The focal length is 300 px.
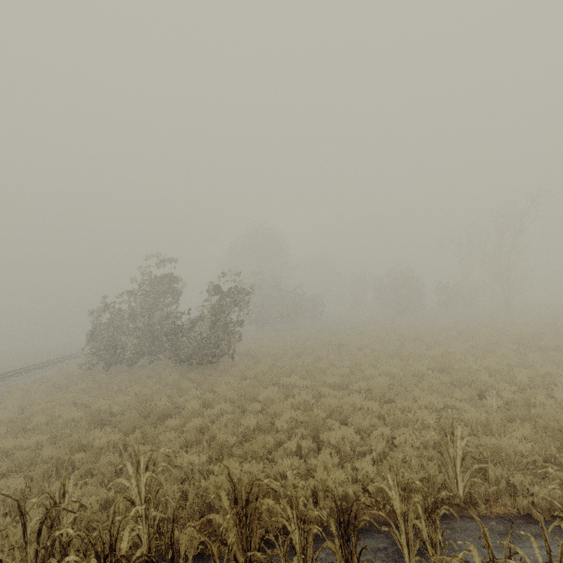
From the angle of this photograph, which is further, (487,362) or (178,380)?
(178,380)

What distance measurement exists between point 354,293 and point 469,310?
78.0ft

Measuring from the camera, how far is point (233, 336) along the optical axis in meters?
16.8

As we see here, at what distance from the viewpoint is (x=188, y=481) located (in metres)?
6.16

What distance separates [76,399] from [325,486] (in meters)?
11.8

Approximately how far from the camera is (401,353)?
50.9 ft

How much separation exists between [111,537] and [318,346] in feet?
56.0

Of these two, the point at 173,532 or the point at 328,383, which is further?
the point at 328,383

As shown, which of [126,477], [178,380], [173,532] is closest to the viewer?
[173,532]

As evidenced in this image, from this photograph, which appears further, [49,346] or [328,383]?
[49,346]

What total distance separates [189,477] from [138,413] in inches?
180

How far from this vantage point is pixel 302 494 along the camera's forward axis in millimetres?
5291

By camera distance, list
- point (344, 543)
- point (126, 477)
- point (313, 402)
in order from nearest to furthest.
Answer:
point (344, 543) → point (126, 477) → point (313, 402)

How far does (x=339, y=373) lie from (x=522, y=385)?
5932mm

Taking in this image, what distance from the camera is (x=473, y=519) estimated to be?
473 cm

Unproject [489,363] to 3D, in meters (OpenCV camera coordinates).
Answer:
(7.64, 3.05, 11.09)

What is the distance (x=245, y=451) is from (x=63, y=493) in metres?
3.98

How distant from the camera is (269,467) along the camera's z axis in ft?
21.2

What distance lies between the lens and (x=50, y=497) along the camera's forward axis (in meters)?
3.85

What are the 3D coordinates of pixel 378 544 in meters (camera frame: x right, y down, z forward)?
(1.43, 3.91, 4.47)

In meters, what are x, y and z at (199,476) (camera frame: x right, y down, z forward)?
(-1.71, 4.05, 6.20)
